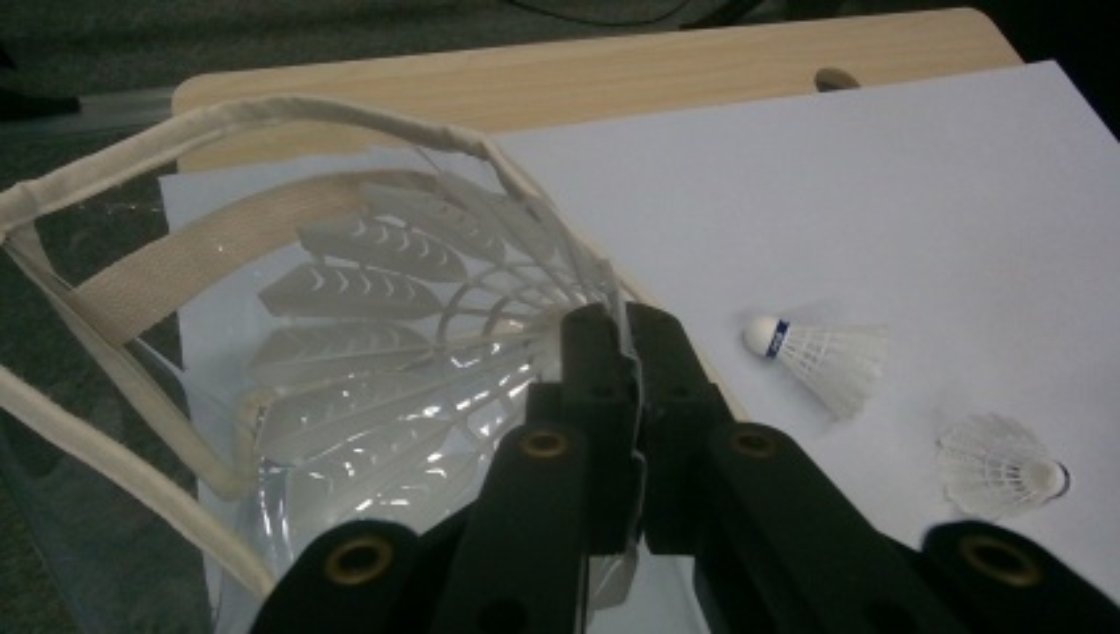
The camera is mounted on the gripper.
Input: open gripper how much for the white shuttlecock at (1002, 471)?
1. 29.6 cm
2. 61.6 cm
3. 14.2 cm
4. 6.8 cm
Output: 4
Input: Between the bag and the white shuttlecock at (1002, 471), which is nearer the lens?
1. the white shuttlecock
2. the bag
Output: 2
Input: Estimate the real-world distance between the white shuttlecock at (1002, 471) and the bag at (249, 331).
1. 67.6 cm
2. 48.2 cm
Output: 2
